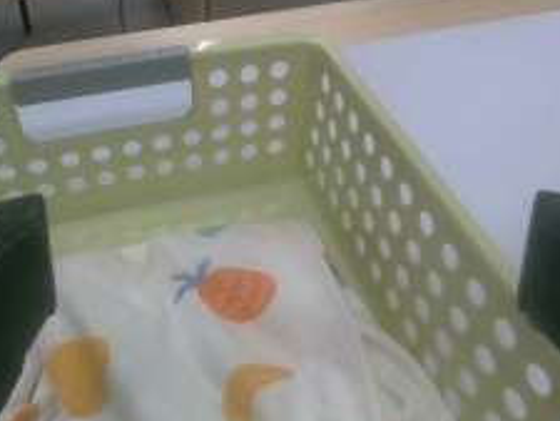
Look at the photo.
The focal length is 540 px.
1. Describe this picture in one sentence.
A pale fabric printed with colourful fruit lies inside a light green plastic basket on a table, with dark gripper fingers at the left and right edges.
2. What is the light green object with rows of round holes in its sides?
It is a plastic basket.
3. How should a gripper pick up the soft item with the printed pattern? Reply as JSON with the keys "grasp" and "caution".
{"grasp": "pinch a raised fold or loose edge and lift straight up slowly", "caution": "it is soft and may unfold or snag as it is lifted"}
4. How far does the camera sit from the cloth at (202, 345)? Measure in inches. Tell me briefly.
I'd say 8.1 in.
